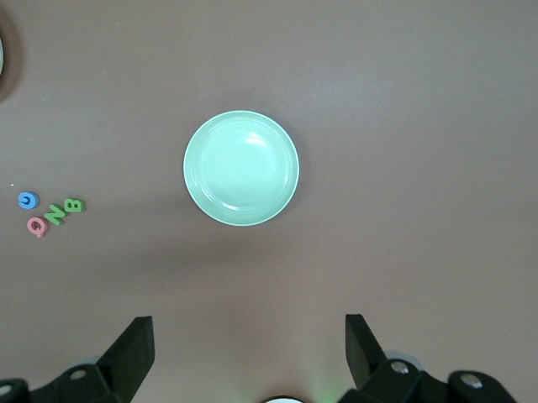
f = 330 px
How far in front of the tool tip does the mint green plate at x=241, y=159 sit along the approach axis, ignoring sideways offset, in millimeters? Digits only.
425
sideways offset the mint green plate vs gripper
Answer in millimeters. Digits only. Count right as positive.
-37
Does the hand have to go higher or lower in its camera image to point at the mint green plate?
up
